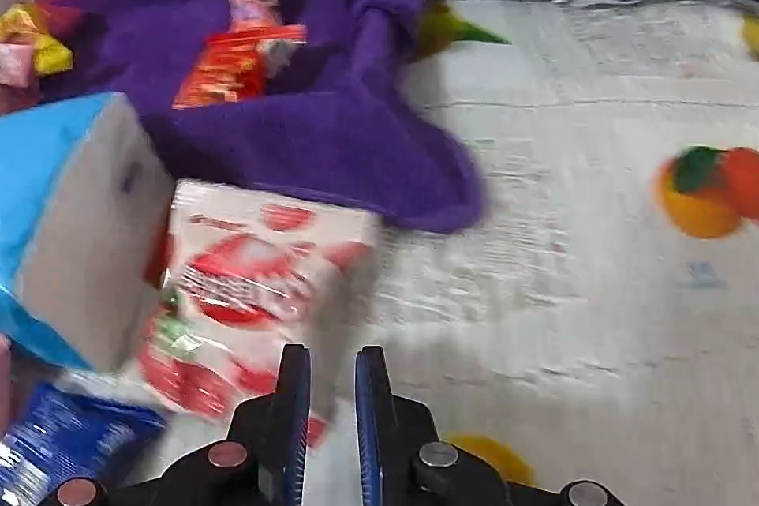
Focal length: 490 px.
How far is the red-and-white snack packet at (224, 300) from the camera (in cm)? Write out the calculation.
Physical size ~ 4.9 cm
Edge pixels: (165, 287), (327, 323)
Apparent size = sqrt((327 - 165)**2 + (323 - 287)**2) = 166 px
Depth = focal length * physical size / apparent size = 490 * 4.9 / 166 = 14.5 cm
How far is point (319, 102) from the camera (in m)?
0.156
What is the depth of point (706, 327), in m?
0.117
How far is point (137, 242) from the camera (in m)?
0.171
